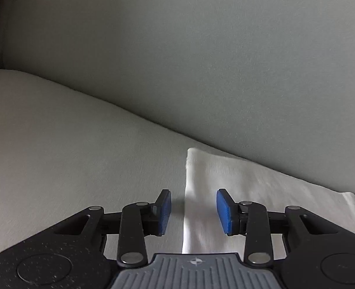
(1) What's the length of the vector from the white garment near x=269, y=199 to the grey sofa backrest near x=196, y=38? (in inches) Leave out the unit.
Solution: 7.1
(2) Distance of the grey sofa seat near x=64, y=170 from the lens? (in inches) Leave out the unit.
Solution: 6.9
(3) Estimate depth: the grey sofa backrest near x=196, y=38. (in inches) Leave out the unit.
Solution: 8.5
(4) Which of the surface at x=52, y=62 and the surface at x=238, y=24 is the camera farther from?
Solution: surface at x=52, y=62
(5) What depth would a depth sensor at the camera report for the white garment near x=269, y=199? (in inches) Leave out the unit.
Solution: 7.0
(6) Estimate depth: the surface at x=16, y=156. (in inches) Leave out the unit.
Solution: 6.8
